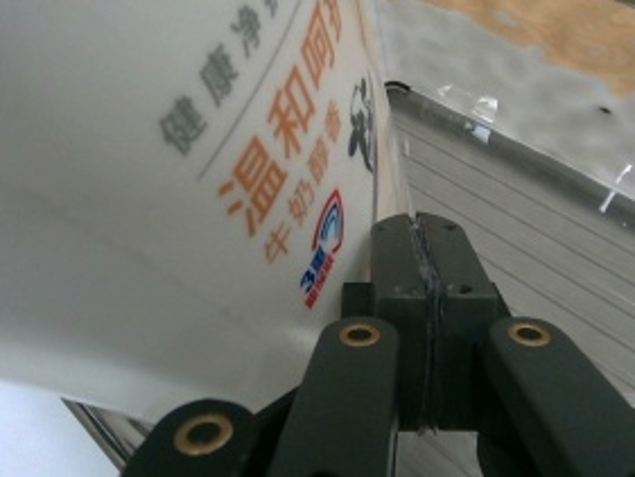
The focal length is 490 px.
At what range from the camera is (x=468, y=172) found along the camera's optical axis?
187mm

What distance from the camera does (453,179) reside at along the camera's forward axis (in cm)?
18.8

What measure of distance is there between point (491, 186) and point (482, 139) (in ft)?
0.075

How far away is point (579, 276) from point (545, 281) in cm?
1.1

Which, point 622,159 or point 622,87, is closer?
point 622,87

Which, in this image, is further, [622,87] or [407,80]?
[407,80]

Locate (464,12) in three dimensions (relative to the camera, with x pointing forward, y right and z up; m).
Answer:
(0.157, 0.049, 0.076)

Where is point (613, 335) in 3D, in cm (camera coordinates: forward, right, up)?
(14.7, 9.4, -3.1)

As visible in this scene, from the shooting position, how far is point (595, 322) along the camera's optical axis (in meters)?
0.151

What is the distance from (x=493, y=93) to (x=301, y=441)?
16.0cm

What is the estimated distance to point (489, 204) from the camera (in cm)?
17.9

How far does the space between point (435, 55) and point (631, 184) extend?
8.6 cm

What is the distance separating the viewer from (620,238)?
160 mm

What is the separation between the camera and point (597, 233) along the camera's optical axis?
0.535 ft

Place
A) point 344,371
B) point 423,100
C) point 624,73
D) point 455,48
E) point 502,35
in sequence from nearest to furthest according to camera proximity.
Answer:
point 344,371 → point 624,73 → point 502,35 → point 455,48 → point 423,100

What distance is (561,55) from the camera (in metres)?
0.141

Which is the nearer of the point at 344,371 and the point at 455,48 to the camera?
the point at 344,371

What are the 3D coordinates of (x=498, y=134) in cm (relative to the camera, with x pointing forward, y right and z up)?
(19.1, 7.3, 4.2)

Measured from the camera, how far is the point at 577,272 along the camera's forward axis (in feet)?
0.522

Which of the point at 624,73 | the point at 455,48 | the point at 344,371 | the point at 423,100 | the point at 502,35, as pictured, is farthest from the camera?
the point at 423,100

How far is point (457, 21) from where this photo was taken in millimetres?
163

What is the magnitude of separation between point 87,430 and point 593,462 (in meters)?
0.176
